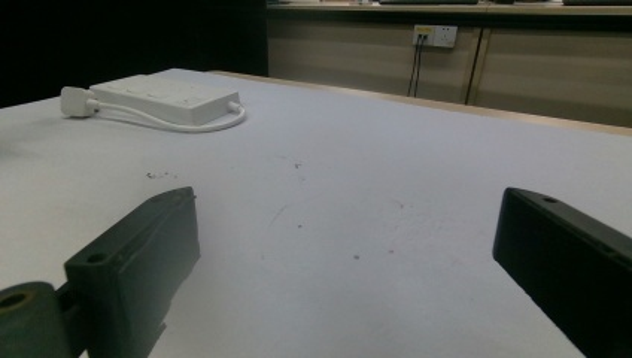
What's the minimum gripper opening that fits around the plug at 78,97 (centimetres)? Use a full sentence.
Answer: The width across the plug at 78,97 works out to 4.4 cm.
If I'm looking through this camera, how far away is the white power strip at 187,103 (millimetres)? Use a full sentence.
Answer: In this image, the depth of the white power strip at 187,103 is roughly 383 mm.
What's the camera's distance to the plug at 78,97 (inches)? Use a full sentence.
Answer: The camera is separated from the plug at 78,97 by 15.9 in.
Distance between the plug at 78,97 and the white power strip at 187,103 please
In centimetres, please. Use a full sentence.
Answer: Taking depth into account, the plug at 78,97 and the white power strip at 187,103 are 14.8 cm apart.
